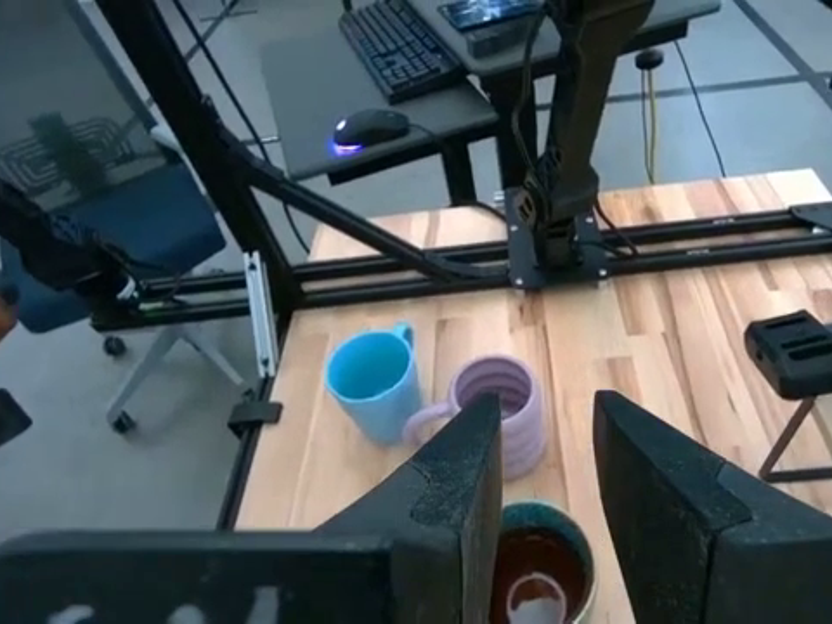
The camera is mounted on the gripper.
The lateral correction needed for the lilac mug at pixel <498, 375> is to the left.
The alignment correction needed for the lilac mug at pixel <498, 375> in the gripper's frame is 1cm to the left and 19cm down.
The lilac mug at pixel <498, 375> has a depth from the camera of 54cm.
